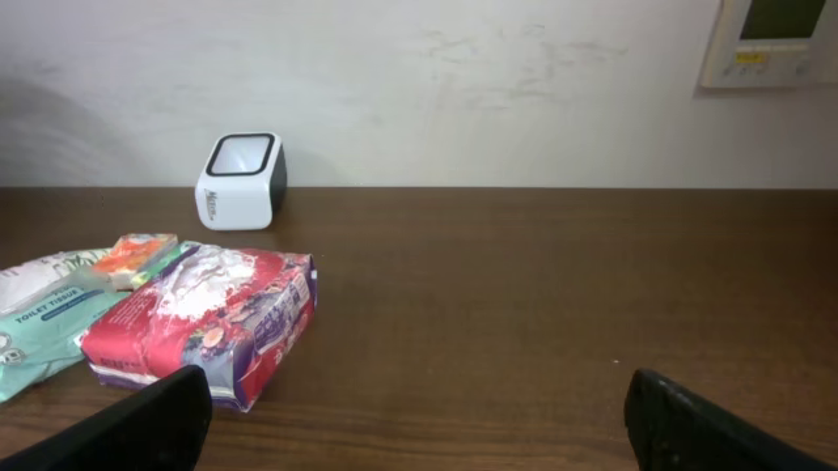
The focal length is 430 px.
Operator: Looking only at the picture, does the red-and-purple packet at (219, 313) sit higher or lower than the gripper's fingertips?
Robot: higher
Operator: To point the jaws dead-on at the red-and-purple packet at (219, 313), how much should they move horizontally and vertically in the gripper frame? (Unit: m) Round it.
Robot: left 0.14 m; down 0.10 m
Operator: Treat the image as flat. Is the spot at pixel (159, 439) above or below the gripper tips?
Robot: below
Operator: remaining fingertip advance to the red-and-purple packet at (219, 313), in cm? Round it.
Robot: 17 cm
